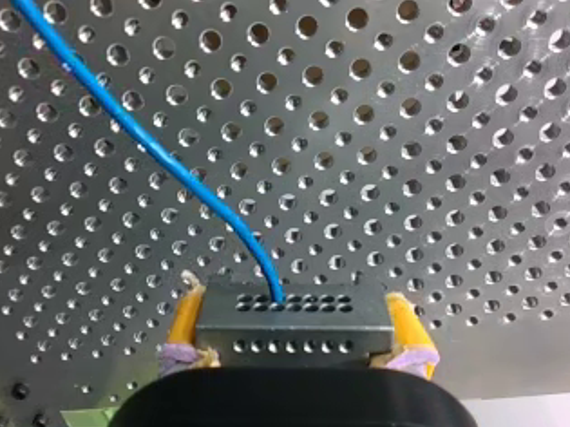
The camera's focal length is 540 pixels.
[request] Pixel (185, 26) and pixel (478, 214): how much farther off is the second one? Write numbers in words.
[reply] Four centimetres.
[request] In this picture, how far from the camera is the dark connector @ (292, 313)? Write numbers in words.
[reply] Twelve centimetres.
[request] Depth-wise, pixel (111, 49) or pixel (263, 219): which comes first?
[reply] Pixel (111, 49).
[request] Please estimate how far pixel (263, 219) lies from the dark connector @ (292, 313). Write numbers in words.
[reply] Sixteen centimetres.
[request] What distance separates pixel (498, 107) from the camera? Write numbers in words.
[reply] Twenty-four centimetres.
